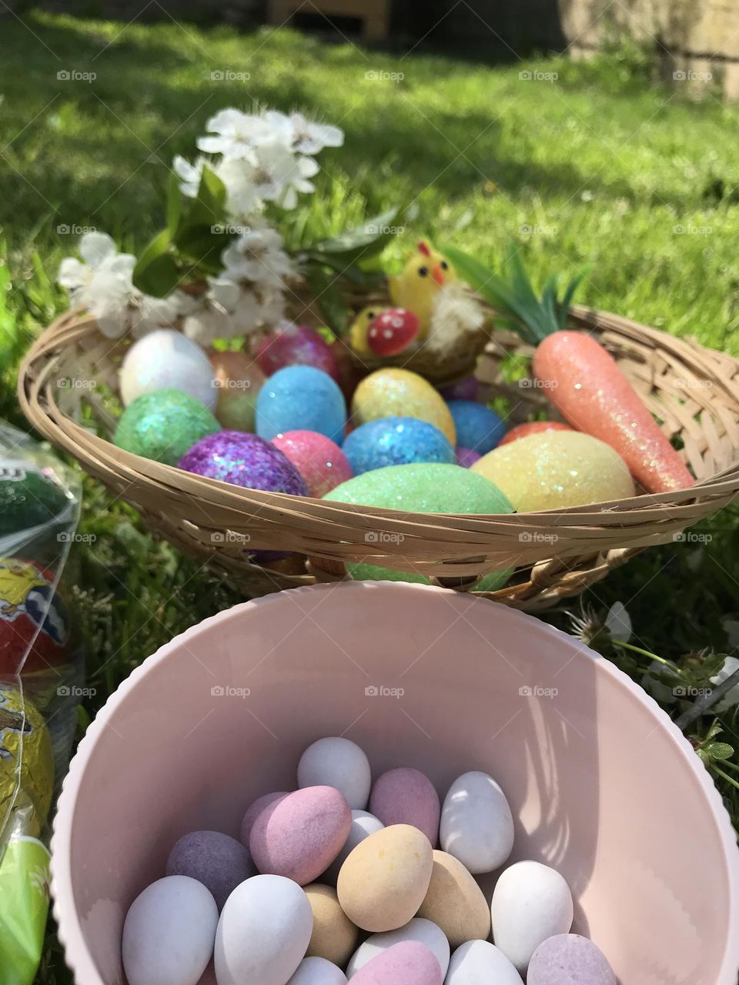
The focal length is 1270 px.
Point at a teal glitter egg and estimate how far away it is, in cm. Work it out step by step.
Location: (164, 425)
Edge pixels: (113, 435), (213, 417)
Size in the image = sqrt((213 - 113)**2 + (435 - 417)**2) = 102 px
True size ~ 3.4 cm
Distance from the camera = focal length * true size / size in the image = 1270 * 3.4 / 102 = 42.3 cm
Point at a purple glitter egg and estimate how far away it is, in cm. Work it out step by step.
Location: (243, 463)
Edge pixels: (186, 451), (305, 482)
Size in the image = sqrt((305 - 186)**2 + (482 - 451)**2) = 123 px
True size ~ 3.9 cm
Distance from the camera = focal length * true size / size in the image = 1270 * 3.9 / 123 = 40.3 cm
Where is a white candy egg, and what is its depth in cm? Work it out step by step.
Location: (530, 909)
Edge pixels: (513, 963), (544, 865)
Size in the image = sqrt((544 - 513)**2 + (963 - 865)**2) = 103 px
True size ~ 2.8 cm
Distance from the camera = focal length * true size / size in the image = 1270 * 2.8 / 103 = 34.5 cm
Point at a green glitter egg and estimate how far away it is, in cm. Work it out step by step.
Location: (418, 500)
Edge pixels: (326, 499), (496, 489)
Size in the image = sqrt((496 - 326)**2 + (499 - 489)**2) = 170 px
True size ~ 5.3 cm
Distance from the camera = focal length * true size / size in the image = 1270 * 5.3 / 170 = 39.6 cm
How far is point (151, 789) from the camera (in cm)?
35.4
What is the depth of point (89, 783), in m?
0.331
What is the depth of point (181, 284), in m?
0.497
